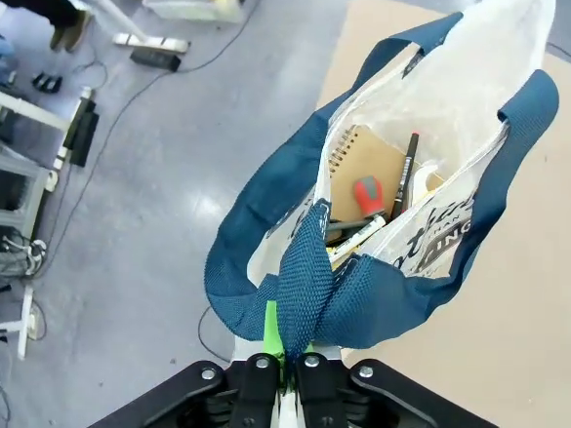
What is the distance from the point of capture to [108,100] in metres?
1.589

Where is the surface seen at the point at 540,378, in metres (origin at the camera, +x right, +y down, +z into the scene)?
(0.362, 0.233, 0.370)

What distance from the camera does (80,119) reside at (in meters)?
1.584

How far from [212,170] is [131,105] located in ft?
1.927

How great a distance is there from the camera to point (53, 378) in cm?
152.2

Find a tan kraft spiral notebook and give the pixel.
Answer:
(358, 162)

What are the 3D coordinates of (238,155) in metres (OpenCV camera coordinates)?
(-0.187, -0.234, 1.383)

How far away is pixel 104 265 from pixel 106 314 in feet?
0.748

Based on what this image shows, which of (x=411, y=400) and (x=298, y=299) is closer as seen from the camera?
(x=411, y=400)

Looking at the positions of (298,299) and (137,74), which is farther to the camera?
(137,74)

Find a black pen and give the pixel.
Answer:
[407, 175]

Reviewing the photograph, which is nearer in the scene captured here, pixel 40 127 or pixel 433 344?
pixel 433 344

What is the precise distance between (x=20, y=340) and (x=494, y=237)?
7.505ft

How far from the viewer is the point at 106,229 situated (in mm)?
1493

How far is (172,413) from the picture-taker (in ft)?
0.273

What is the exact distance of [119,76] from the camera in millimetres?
1593

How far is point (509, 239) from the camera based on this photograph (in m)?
0.401

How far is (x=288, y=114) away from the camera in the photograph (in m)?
1.355

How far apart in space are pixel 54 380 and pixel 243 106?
1773 millimetres
